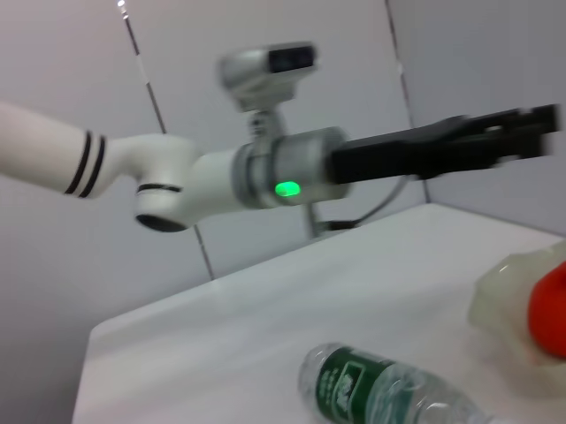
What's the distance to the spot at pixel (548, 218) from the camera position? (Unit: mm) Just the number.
669
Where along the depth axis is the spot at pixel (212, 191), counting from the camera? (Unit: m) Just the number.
0.488
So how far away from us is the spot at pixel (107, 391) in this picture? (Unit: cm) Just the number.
59.2
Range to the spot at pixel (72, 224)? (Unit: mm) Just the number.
779
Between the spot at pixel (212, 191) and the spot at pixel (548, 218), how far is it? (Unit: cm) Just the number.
43.1
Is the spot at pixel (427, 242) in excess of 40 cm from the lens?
Yes
